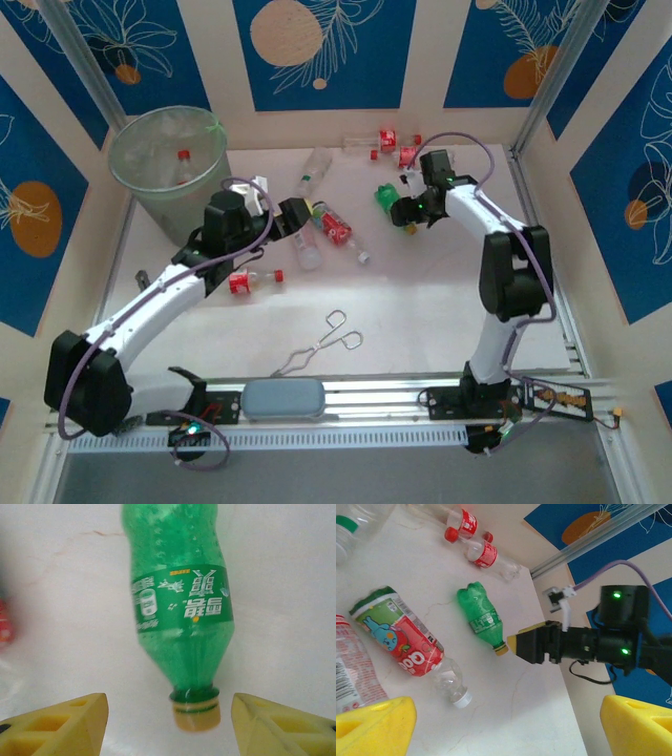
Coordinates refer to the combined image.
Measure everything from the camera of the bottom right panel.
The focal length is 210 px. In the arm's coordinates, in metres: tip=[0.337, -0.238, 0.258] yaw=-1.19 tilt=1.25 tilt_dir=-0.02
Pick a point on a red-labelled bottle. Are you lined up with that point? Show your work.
Red-labelled bottle: pixel (403, 645)
Going straight down, the gripper lands at: (339, 747)
Error right in the image ≈ 0.013 m
Error up in the image ≈ 0.112 m
Image right, in the arm's axes = (cos(yaw), sin(yaw)) = (cos(-1.19), sin(-1.19)) = (0.372, -0.928)
Image up, in the arm's axes = (-sin(yaw), cos(yaw)) = (0.928, 0.372)
Move = error right × image right + error up × image up = 0.013 × (0.372, -0.928) + 0.112 × (0.928, 0.372) = (0.109, 0.030) m
Target = tip + move = (0.337, -0.238) + (0.109, 0.030) = (0.446, -0.208) m
Length of the move = √(0.109² + 0.030²) = 0.113 m
Lined up (within 0.02 m)? 0.113 ≥ 0.02, so no
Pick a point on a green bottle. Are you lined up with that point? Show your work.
Green bottle: pixel (481, 616)
Going straight down, the gripper lands at: (339, 747)
Error right in the image ≈ 0.139 m
Error up in the image ≈ 0.237 m
Image right, in the arm's axes = (cos(yaw), sin(yaw)) = (cos(-1.19), sin(-1.19)) = (0.372, -0.928)
Image up, in the arm's axes = (-sin(yaw), cos(yaw)) = (0.928, 0.372)
Move = error right × image right + error up × image up = 0.139 × (0.372, -0.928) + 0.237 × (0.928, 0.372) = (0.272, -0.041) m
Target = tip + move = (0.337, -0.238) + (0.272, -0.041) = (0.609, -0.279) m
Length of the move = √(0.272² + (-0.041)²) = 0.275 m
Lined up (within 0.02 m)? 0.275 ≥ 0.02, so no
